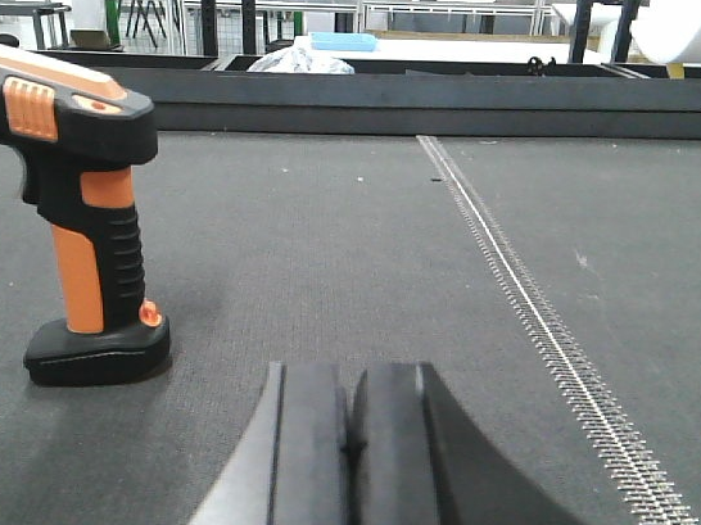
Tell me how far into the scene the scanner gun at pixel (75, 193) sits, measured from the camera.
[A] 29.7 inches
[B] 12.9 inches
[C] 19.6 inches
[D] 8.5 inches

B

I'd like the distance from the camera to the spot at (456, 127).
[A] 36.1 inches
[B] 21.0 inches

A

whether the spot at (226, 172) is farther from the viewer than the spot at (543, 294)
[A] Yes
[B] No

A

